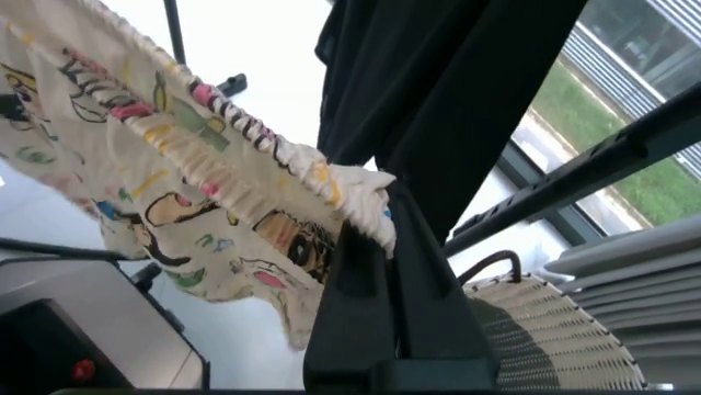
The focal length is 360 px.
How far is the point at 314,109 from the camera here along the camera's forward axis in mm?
1234

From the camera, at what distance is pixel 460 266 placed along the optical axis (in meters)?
0.960

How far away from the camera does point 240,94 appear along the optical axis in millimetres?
1169
